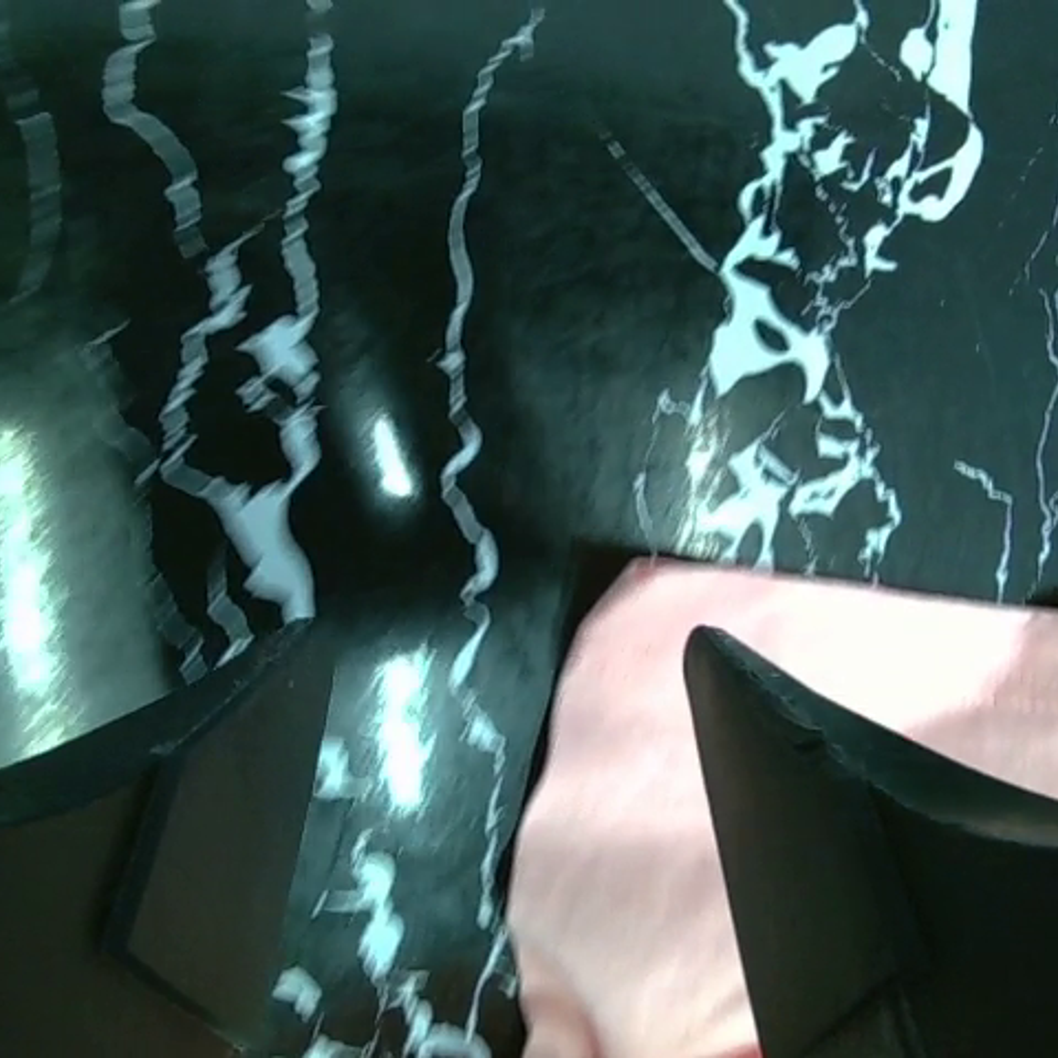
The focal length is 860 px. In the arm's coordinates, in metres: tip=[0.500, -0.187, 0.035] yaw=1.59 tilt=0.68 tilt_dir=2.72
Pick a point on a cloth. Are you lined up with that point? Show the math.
Cloth: at (1048, 699)
Spot straight below the gripper: (477, 612)
Offset right in the image ≈ 0.143 m
Offset up in the image ≈ -0.035 m
Image right, in the arm's axes = (cos(yaw), sin(yaw)) = (cos(1.59), sin(1.59)) = (-0.019, 1.000)
Image up, in the arm's axes = (-sin(yaw), cos(yaw)) = (-1.000, -0.019)
Move = offset right · image right + offset up · image up = 0.143 · (-0.019, 1.000) + (-0.035) · (-1.000, -0.019) = (0.032, 0.144) m
New position = tip + move = (0.500, -0.187) + (0.032, 0.144) = (0.532, -0.043) m
Length of the move = √(0.032² + 0.144²) = 0.148 m
Lined up (within 0.02 m)? 0.148 ≥ 0.02, so no
